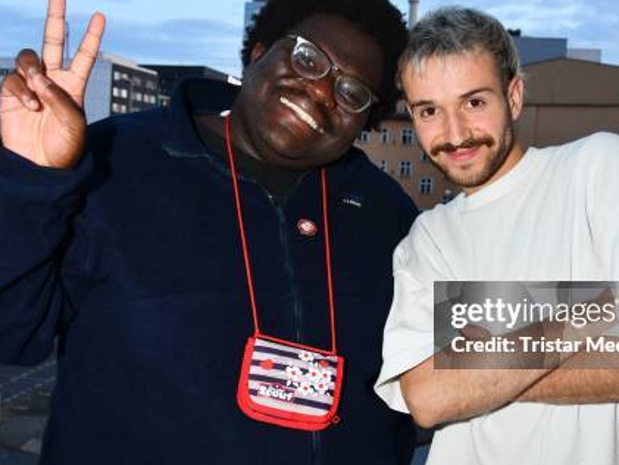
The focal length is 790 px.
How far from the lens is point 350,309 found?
2577 millimetres

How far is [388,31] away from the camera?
289 cm

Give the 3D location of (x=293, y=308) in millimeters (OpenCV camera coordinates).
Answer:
(-50, 237, 2478)

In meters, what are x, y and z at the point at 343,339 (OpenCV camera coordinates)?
(0.11, 0.34, 2.53)

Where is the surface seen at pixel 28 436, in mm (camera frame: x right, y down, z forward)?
(-7472, 5427, 21497)

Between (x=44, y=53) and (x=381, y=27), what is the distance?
4.23ft

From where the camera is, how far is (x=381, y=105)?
3.12 m

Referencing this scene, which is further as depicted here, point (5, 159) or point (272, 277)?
point (272, 277)

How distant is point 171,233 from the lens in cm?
244

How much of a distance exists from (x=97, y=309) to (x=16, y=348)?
27cm

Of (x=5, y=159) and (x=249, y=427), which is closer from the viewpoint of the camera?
(x=5, y=159)

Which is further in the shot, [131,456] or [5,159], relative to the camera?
[131,456]

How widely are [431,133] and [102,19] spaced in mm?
982

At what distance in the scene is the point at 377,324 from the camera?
103 inches

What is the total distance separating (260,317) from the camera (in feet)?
7.99

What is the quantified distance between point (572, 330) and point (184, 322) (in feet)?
3.65

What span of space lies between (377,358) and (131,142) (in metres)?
1.06

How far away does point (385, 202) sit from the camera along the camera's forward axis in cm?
293

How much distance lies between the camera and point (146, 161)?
2534 millimetres

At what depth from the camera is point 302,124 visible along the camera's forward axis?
8.73 ft

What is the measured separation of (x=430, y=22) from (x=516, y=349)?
1.03m
